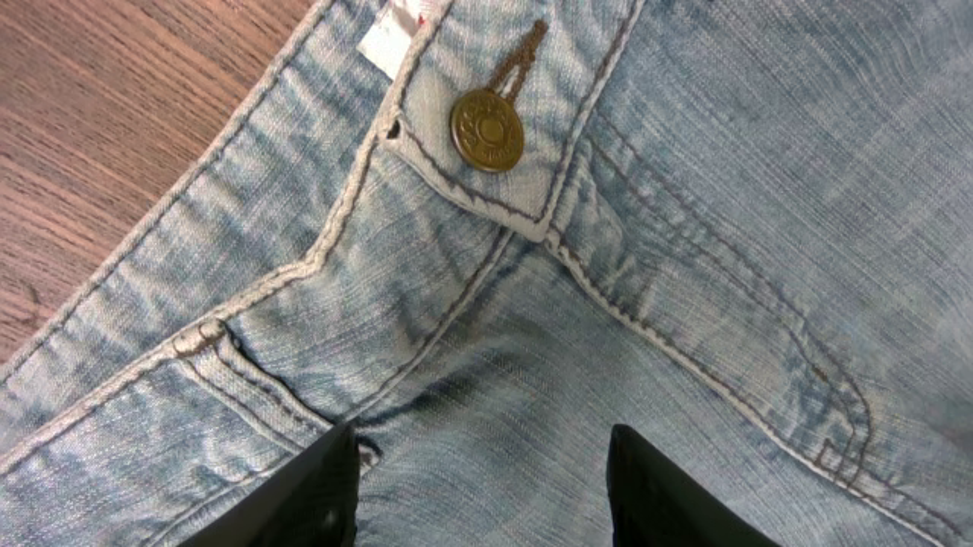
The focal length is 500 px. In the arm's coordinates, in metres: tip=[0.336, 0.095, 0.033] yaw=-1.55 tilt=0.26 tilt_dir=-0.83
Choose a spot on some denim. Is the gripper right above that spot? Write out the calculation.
Denim: at (694, 283)
Going straight down, the gripper lands at: (449, 343)
Error right in the image ≈ 0.080 m
Error up in the image ≈ 0.013 m
Image right, in the arm's axes = (cos(yaw), sin(yaw)) = (cos(-1.55), sin(-1.55)) = (0.021, -1.000)
Image up, in the arm's axes = (-sin(yaw), cos(yaw)) = (1.000, 0.021)
Move = error right × image right + error up × image up = 0.080 × (0.021, -1.000) + 0.013 × (1.000, 0.021) = (0.015, -0.080) m
Target = tip + move = (0.336, 0.095) + (0.015, -0.080) = (0.351, 0.015) m
Length of the move = √(0.015² + (-0.080)²) = 0.081 m
Lined up (within 0.02 m)? 0.081 ≥ 0.02, so no
